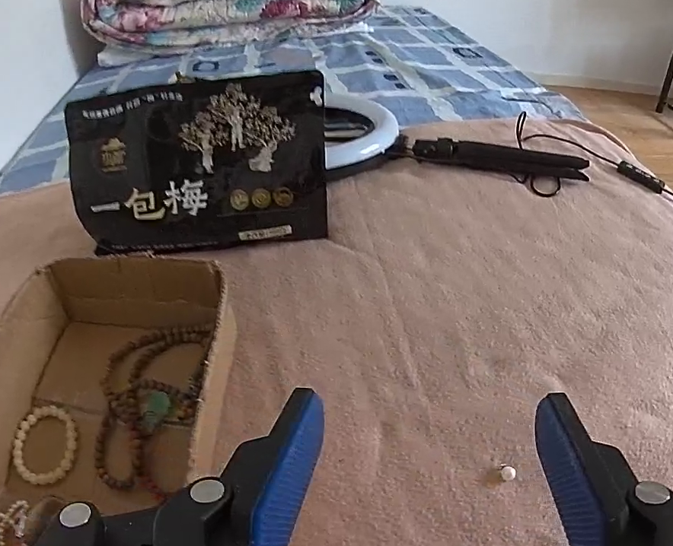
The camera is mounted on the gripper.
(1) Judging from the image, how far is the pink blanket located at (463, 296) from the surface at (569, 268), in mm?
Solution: 113 mm
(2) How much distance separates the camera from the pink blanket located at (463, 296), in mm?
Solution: 366 mm.
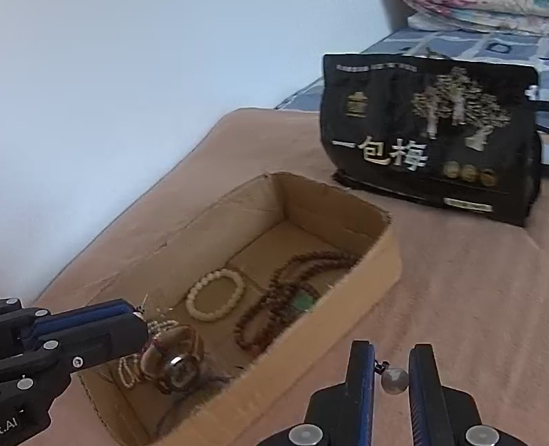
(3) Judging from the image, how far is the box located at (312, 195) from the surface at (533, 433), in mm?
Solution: 277 mm
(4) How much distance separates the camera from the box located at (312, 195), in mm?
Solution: 397 mm.
